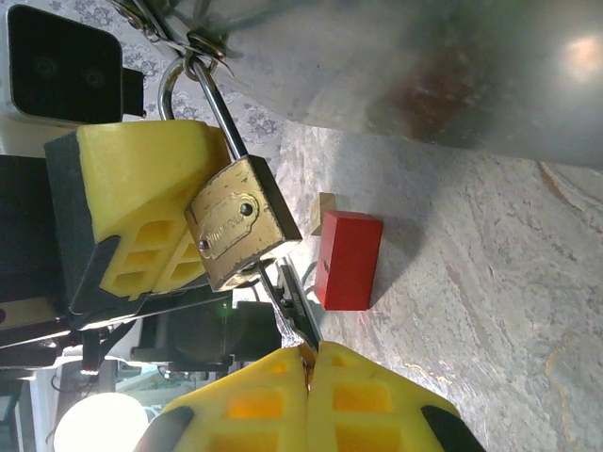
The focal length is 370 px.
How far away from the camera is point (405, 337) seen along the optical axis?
19.0 cm

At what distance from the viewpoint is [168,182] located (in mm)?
92

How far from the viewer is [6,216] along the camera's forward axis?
0.12 m

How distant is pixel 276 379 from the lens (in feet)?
0.24

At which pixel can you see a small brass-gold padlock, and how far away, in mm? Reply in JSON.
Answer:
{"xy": [236, 221], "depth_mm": 92}

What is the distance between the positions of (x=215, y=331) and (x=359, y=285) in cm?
18.5

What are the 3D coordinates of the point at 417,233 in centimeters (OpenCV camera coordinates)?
(5.8, 0.4, 18.8)

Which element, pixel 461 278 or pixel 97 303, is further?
pixel 461 278

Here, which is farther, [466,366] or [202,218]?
[466,366]

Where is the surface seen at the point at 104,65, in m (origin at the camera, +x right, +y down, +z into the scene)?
(-0.083, -0.067, 0.152)

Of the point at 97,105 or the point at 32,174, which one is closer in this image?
the point at 32,174

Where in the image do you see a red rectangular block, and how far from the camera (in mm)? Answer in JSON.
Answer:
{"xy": [349, 259], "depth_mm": 224}

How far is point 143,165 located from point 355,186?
0.20m

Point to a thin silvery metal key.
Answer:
(282, 315)

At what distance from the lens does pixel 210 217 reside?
95mm

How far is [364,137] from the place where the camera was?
265 mm

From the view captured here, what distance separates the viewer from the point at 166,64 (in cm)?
55.2

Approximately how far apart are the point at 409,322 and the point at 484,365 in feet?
0.18

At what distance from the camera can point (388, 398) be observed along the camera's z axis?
67mm

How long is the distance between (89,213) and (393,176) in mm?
165
